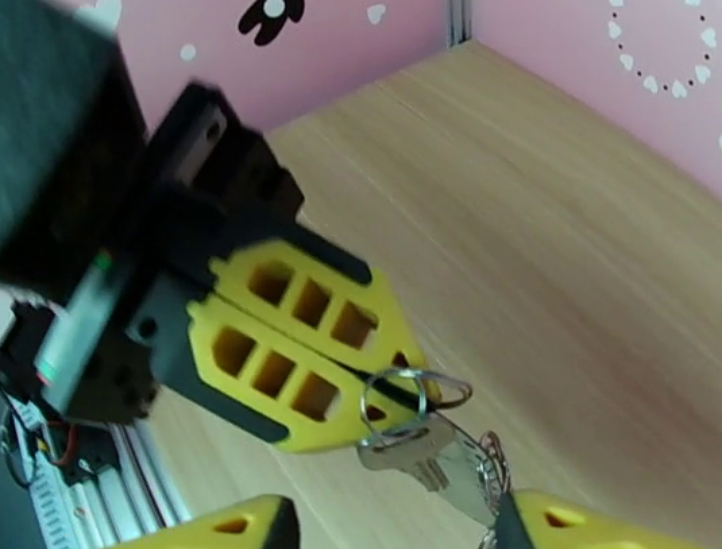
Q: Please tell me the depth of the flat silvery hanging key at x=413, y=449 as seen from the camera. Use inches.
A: About 5.7 inches
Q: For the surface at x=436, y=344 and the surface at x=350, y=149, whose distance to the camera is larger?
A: The surface at x=350, y=149
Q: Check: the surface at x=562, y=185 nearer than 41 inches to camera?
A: Yes
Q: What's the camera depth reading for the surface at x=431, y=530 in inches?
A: About 17.0 inches
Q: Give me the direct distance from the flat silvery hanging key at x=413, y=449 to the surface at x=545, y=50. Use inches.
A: About 31.2 inches
